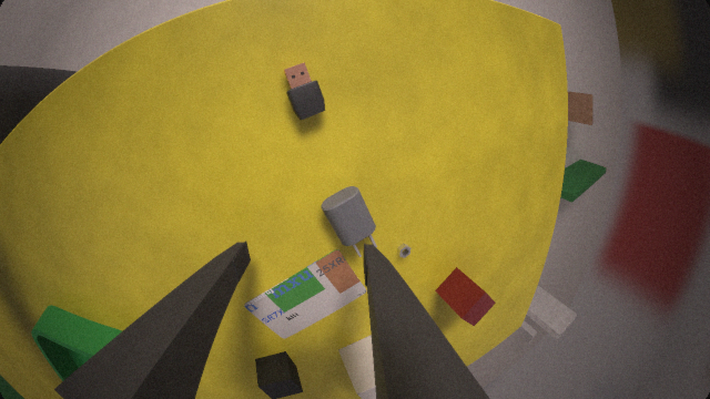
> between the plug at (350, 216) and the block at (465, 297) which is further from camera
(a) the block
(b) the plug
a
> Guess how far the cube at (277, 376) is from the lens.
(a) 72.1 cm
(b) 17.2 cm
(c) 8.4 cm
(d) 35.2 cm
b
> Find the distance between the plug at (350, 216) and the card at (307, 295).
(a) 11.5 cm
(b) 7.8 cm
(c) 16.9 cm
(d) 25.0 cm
b
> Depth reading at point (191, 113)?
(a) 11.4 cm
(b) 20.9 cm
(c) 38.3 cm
a
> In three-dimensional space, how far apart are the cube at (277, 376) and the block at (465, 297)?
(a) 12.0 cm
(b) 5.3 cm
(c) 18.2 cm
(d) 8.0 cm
c
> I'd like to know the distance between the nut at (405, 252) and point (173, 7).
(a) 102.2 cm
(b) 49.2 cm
a
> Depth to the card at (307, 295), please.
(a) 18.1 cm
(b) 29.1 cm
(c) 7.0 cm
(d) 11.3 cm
a
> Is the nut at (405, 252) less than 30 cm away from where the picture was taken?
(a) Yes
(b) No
a
